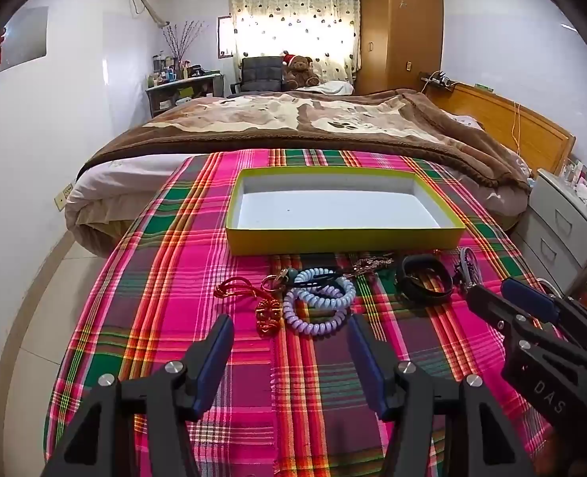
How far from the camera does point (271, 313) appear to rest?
0.186m

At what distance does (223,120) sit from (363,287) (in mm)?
939

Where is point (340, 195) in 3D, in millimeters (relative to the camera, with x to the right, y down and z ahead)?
(68, -63, 345)

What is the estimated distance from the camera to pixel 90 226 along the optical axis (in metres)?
0.588

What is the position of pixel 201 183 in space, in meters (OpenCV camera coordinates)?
(-0.151, -0.093, 0.377)

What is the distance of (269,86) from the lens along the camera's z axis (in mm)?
2111

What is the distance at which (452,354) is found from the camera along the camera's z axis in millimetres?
160

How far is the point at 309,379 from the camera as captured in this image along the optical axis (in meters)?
0.152

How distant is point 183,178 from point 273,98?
1.354 m

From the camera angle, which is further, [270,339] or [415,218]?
[415,218]

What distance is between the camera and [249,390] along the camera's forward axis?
144mm

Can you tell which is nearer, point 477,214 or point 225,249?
point 225,249

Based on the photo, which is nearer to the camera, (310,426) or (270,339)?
(310,426)

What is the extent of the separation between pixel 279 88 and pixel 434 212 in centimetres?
234.1

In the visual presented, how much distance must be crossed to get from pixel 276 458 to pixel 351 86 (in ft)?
8.893

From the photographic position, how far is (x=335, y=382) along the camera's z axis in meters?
0.150

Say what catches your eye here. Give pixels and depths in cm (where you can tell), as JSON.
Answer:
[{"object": "black band", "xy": [424, 283]}, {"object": "gold charm", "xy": [268, 319], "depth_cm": 18.5}, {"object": "plaid cloth", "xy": [214, 241], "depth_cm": 26.3}, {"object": "yellow-green tray", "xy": [346, 243], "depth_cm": 24.5}, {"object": "thin chain", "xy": [372, 264]}, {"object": "brown blanket", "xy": [293, 123]}]

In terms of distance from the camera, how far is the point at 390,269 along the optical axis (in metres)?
0.239
